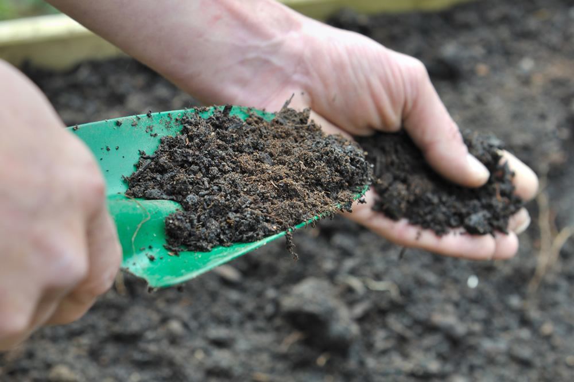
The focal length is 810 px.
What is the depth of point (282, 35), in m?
0.482
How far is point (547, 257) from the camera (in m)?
0.586
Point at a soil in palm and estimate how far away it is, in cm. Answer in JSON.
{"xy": [437, 192], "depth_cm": 48.5}
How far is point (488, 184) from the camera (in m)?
0.493
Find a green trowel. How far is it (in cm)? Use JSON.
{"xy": [151, 214], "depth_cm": 37.3}
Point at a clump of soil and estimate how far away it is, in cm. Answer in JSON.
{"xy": [248, 178], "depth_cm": 39.1}
